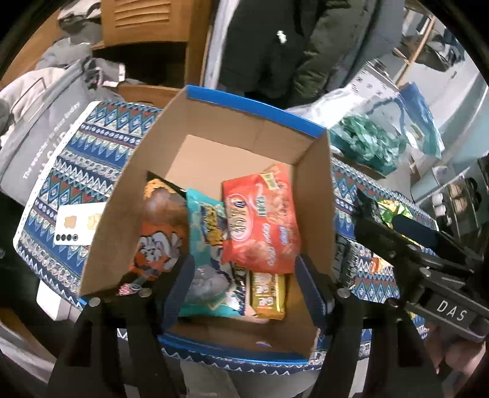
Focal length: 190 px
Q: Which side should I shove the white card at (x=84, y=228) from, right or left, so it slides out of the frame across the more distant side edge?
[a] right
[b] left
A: b
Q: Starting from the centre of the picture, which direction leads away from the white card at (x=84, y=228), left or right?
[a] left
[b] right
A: b
